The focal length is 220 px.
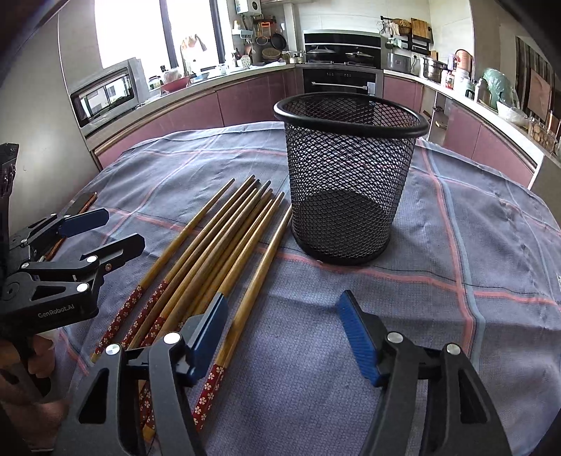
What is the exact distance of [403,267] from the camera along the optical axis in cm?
13.4

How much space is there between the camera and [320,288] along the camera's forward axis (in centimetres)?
13.4

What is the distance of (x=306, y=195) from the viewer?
4.86 inches

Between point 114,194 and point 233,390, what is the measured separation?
12.91 inches

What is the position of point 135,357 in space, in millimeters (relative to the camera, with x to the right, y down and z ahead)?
(-59, 46, 63)

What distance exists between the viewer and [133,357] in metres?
0.063

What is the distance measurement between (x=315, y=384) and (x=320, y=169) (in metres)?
0.111

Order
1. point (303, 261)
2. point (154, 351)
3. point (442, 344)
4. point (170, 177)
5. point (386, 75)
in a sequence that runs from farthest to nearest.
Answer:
point (386, 75) → point (170, 177) → point (303, 261) → point (442, 344) → point (154, 351)

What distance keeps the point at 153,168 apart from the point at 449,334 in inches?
16.17

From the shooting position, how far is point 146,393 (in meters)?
0.086

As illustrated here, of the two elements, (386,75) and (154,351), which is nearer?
(154,351)

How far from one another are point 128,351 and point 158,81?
5.418ft

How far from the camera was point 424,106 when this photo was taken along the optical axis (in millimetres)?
1281

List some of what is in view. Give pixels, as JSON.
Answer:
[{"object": "upright black wire-mesh cup", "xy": [351, 175]}, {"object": "steel microwave", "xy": [105, 93]}]

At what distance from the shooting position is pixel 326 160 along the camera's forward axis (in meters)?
0.096

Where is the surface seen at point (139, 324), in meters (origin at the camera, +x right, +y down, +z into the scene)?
(-0.100, 0.058, 0.120)

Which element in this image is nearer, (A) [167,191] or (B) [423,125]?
(B) [423,125]

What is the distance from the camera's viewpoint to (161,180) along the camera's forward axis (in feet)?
0.838
